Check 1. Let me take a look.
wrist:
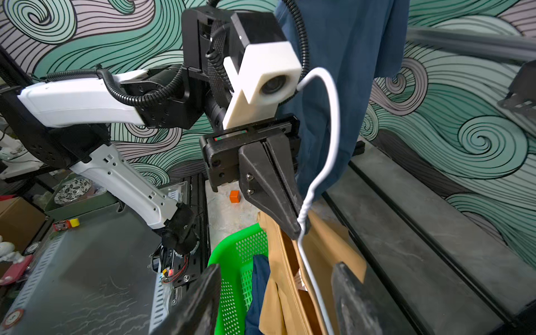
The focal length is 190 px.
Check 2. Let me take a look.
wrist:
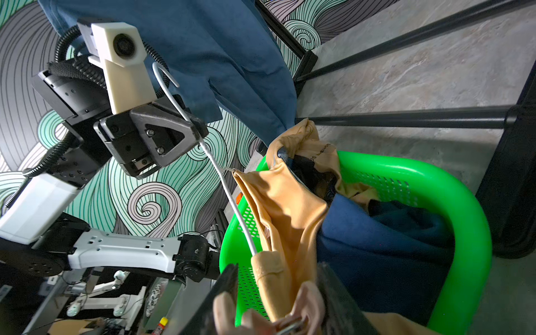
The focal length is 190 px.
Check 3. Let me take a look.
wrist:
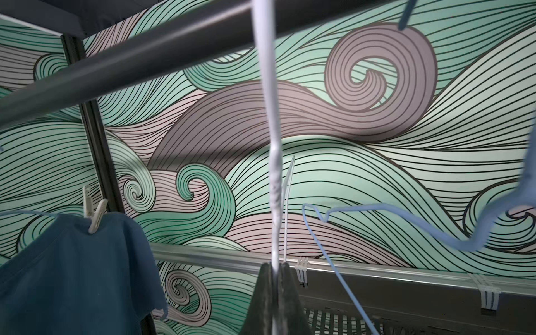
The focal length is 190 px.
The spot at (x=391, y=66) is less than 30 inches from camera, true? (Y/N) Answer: Y.
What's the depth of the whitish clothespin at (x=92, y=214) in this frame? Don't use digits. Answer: Thirteen inches.
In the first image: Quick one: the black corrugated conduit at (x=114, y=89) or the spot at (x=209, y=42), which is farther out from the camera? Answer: The black corrugated conduit at (x=114, y=89).
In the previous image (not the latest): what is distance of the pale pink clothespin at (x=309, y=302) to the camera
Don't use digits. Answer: Three inches.
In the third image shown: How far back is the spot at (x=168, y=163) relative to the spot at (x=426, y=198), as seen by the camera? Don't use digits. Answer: Seven inches.
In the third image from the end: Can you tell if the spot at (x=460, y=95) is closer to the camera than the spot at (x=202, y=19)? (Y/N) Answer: N.
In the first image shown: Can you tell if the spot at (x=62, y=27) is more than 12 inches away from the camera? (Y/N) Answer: Y.
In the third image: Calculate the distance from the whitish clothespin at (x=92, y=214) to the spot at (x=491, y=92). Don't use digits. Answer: Twenty-six inches.
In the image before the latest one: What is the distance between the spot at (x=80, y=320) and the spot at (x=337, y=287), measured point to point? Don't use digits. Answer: Sixty-three inches.
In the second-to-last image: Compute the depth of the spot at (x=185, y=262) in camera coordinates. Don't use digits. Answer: Seventeen inches.
